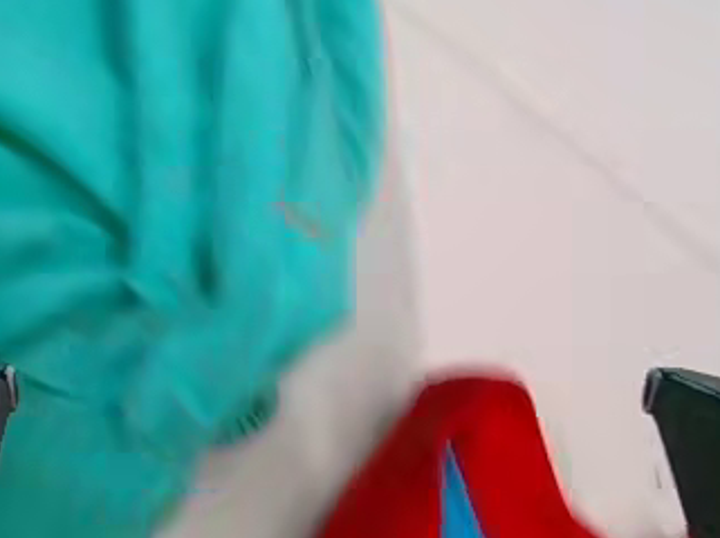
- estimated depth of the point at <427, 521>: 14.6cm
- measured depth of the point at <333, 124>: 19.9cm
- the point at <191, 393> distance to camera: 15.2cm
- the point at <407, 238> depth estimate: 21.2cm
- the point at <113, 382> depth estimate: 14.6cm
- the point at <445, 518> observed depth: 14.7cm
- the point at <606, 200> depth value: 24.1cm
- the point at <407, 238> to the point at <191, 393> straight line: 7.8cm
